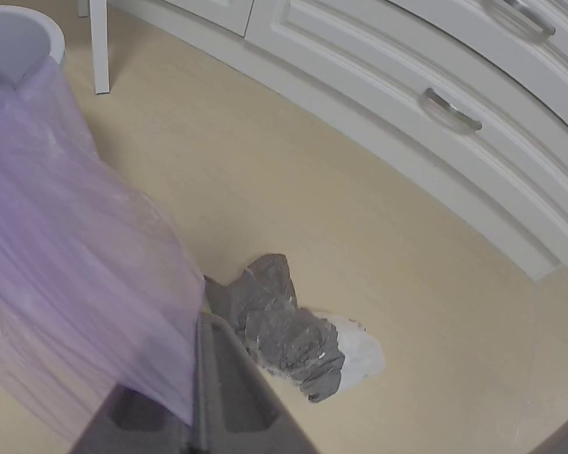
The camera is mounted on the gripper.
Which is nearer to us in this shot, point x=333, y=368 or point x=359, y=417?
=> point x=333, y=368
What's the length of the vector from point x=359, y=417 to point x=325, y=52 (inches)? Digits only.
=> 21
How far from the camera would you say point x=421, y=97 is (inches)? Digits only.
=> 19
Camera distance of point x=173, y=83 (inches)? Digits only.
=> 20
